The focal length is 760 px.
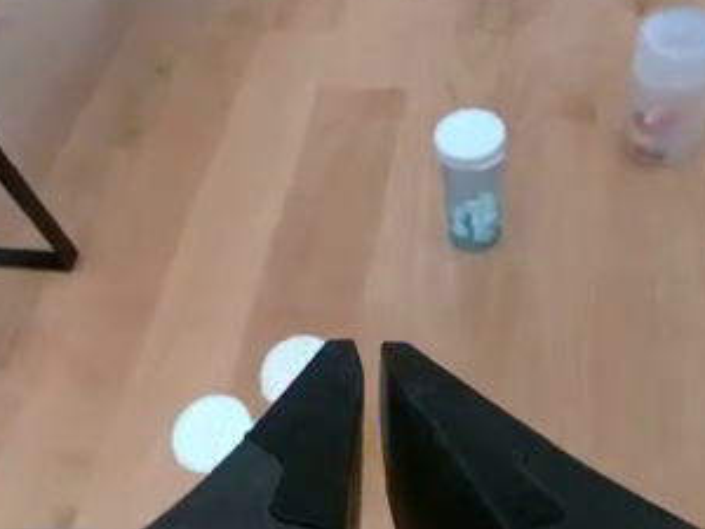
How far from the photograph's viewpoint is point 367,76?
1.341 ft

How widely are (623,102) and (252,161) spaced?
0.595ft

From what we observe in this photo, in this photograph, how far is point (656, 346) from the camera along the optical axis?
29.4 centimetres

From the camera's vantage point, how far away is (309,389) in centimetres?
8.6

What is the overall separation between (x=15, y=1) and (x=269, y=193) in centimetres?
29.1

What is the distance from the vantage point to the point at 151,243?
0.365 metres

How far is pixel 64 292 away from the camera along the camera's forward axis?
356mm

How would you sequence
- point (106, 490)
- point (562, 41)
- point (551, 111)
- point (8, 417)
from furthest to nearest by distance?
1. point (562, 41)
2. point (551, 111)
3. point (8, 417)
4. point (106, 490)

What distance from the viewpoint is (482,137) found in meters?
0.287

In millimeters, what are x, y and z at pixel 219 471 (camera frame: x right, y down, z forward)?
(-12, 18, 67)

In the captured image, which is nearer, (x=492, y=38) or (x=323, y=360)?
(x=323, y=360)

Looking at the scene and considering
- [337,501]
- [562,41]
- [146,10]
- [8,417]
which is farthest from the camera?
[146,10]

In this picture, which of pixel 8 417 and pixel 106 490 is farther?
pixel 8 417

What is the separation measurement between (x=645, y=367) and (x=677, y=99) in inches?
4.24

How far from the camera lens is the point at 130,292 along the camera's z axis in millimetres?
350

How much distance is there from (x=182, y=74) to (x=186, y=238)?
0.126 metres

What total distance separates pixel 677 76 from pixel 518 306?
10.8 centimetres

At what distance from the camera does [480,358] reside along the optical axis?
302mm

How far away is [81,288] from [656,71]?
26.8cm

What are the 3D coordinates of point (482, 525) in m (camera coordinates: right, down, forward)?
(0.010, 0.021, 0.062)

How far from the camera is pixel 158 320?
13.27 inches

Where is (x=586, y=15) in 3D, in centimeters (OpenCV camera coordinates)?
(12.2, -13.2, 40.7)
